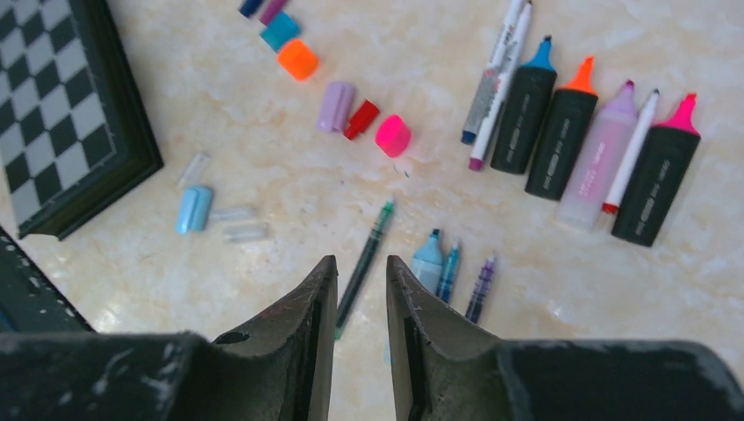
Distance from the end of the fingers to the blue pen located at <453, 259>, please. (Unit: centimeters) Roughly is fine. 14 centimetres.
Left or right of the gripper: the chessboard located at <78, 148>? Left.
Find the depth of the chessboard located at <78, 148>. (Unit: centimeters) Roughly is fine. 36 centimetres.
